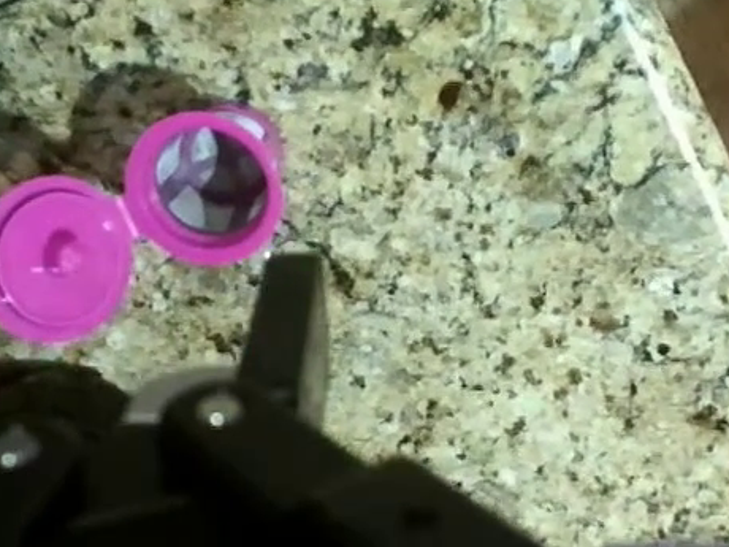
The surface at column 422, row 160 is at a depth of 42.8 centimetres.
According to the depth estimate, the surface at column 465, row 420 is 47.4 centimetres from the camera.
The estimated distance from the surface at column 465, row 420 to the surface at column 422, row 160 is 11.2 centimetres.
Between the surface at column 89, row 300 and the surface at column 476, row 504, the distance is 31.0 centimetres.
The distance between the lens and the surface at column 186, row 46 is 42.1 centimetres.
